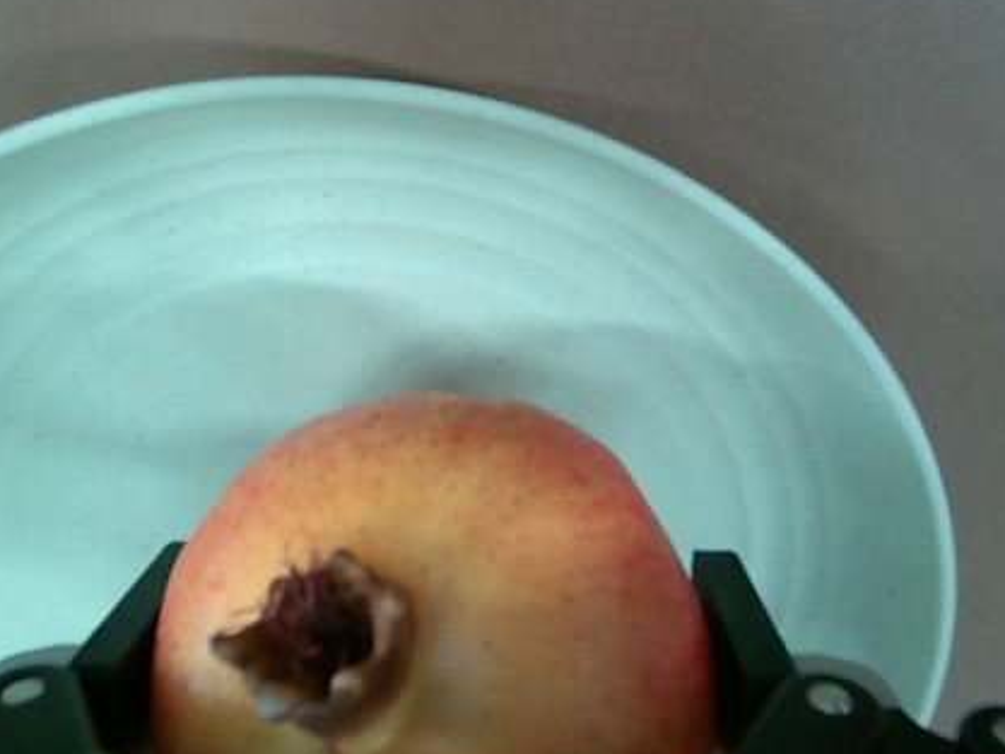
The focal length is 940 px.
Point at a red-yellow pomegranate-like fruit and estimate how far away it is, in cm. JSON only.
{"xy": [432, 610], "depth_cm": 10.4}
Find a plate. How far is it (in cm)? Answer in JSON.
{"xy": [20, 369], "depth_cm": 16.6}
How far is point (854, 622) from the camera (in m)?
0.185
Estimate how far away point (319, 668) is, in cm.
9.9
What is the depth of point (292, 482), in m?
0.115
